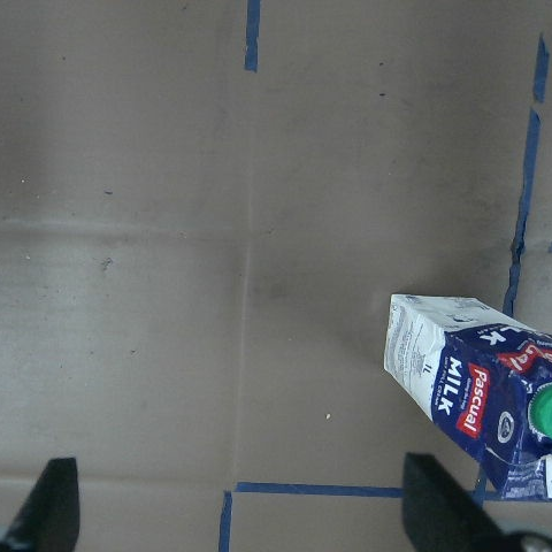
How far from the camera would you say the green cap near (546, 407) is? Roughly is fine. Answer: about 283 mm
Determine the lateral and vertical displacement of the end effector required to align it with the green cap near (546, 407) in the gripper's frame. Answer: 173 mm right; 24 mm down
